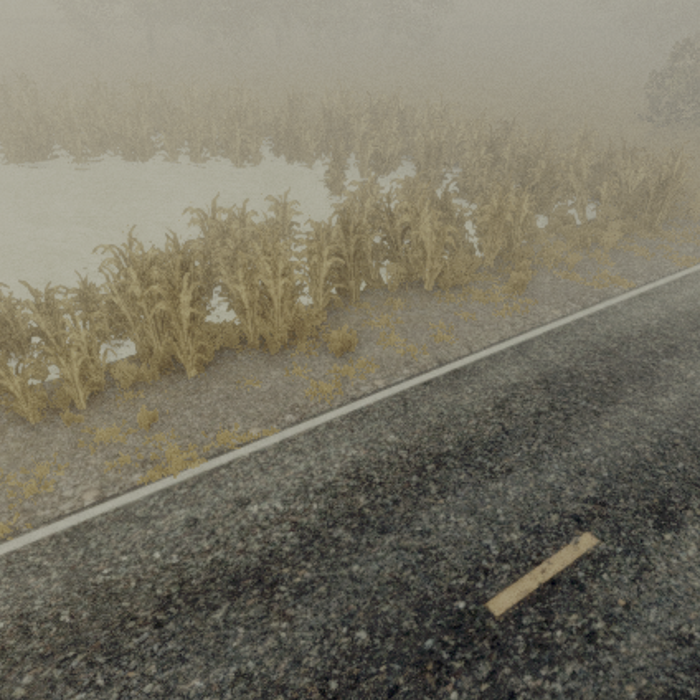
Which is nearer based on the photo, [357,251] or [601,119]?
[357,251]

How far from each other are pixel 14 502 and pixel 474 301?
909cm

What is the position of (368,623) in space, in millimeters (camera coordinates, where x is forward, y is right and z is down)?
(5175, 199, 2831)

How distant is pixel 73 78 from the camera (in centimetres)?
2811

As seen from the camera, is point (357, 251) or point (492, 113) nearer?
point (357, 251)

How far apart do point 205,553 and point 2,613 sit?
206 centimetres

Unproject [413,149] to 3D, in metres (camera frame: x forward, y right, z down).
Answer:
(19.16, 2.21, -6.81)

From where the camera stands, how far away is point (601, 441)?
766 cm

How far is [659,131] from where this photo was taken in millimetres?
25133

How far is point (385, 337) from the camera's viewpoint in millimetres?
10193

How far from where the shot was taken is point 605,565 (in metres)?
5.90

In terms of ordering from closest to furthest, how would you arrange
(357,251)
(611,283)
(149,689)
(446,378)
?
(149,689) < (446,378) < (357,251) < (611,283)

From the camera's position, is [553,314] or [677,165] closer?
[553,314]

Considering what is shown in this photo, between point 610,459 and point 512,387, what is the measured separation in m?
1.93

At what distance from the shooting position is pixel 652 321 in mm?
10812

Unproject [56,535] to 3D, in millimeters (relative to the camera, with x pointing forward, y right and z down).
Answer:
(5977, -3436, 2198)

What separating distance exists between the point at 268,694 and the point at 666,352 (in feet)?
29.4

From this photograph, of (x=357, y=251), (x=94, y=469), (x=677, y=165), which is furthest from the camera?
(x=677, y=165)

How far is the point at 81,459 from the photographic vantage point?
7.20m

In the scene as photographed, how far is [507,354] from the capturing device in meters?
9.62

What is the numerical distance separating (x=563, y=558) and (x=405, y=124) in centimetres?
2008
